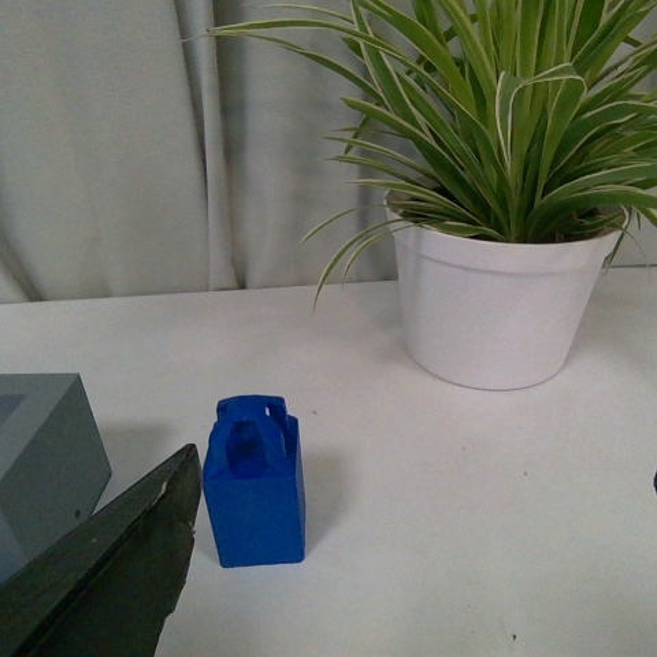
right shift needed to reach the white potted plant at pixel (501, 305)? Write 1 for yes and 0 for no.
1
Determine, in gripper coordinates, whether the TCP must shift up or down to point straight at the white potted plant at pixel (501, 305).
down
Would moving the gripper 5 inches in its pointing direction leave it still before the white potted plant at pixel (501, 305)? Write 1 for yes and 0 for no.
1
